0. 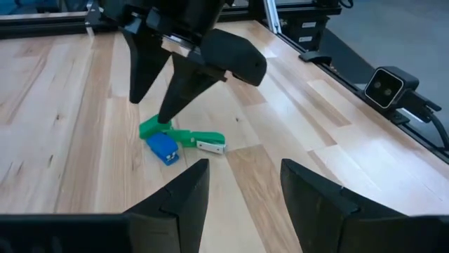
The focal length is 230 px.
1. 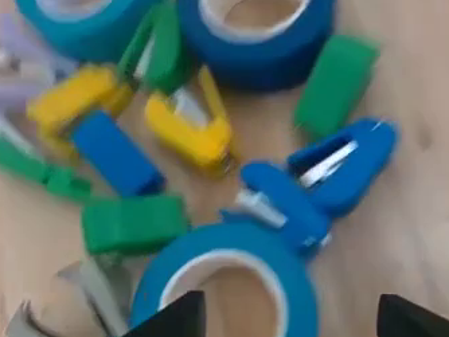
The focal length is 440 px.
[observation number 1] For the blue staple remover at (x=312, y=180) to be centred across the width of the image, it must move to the left.
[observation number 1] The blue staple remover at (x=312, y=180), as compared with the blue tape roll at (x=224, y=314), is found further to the right in the image.
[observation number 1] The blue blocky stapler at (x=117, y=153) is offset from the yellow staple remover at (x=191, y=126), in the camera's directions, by 28 millimetres left, 10 millimetres down and 1 millimetre forward.
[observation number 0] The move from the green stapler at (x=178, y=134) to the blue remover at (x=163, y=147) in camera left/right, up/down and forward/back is 11 millimetres left, 11 millimetres down and 22 millimetres back.
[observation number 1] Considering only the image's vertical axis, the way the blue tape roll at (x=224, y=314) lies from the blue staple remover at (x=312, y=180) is down.
